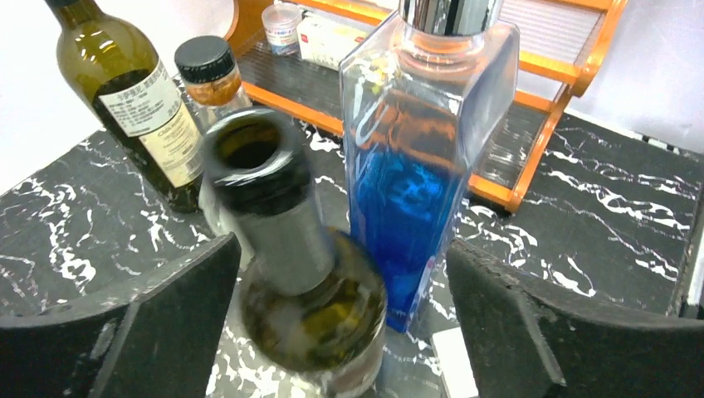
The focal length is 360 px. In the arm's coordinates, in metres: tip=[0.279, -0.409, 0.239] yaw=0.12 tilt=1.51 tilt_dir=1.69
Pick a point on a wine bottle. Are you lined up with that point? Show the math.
Wine bottle: at (113, 70)
Spot straight below the gripper: (340, 254)
Offset right in the picture ≈ -0.181 m
Offset up in the picture ≈ 0.175 m
Picture right, in the arm's axes = (cos(yaw), sin(yaw)) = (cos(0.12), sin(0.12)) = (0.993, 0.120)
Picture up, in the arm's axes = (-sin(yaw), cos(yaw)) = (-0.120, 0.993)
Move = offset right · picture right + offset up · picture up = -0.181 · (0.993, 0.120) + 0.175 · (-0.120, 0.993) = (-0.201, 0.152) m
Goal = tip + move = (0.279, -0.409) + (-0.201, 0.152) = (0.078, -0.257) m
Distance to move = √((-0.201)² + 0.152²) = 0.252 m
Lined up (within 0.02 m)? 0.252 ≥ 0.02, so no
